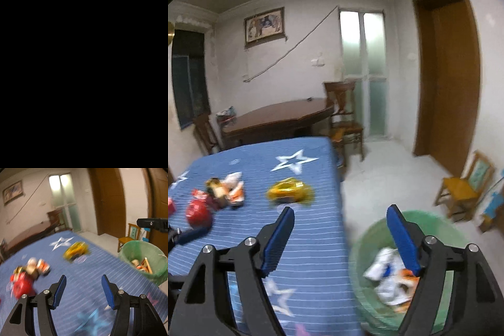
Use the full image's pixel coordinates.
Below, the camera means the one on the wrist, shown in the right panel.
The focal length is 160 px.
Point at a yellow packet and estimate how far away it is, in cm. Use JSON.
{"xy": [287, 192], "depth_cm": 33.4}
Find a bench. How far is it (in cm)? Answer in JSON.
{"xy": [313, 258], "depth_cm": 22.9}
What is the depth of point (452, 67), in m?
1.034
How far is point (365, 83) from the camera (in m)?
1.976
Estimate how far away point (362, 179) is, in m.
1.560
